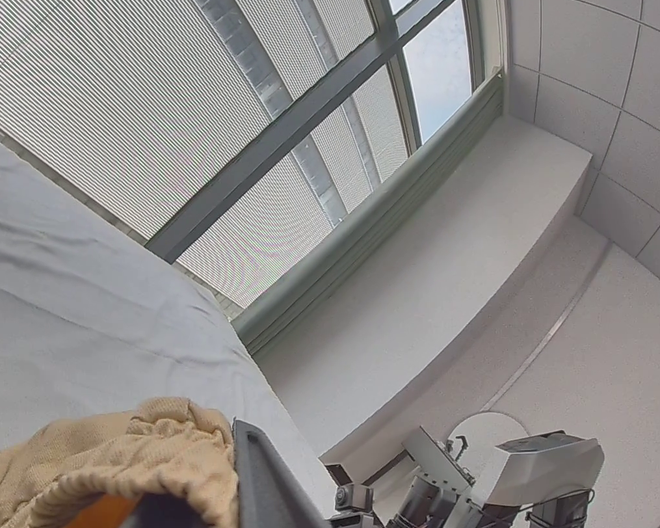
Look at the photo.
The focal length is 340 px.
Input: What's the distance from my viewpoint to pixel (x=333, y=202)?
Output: 1.98 metres
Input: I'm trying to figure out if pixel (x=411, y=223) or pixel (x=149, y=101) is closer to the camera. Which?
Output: Pixel (x=149, y=101)
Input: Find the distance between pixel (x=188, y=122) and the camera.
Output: 1.22 metres
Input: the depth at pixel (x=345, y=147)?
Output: 1.80 metres
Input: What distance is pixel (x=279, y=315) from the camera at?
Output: 2.03 metres
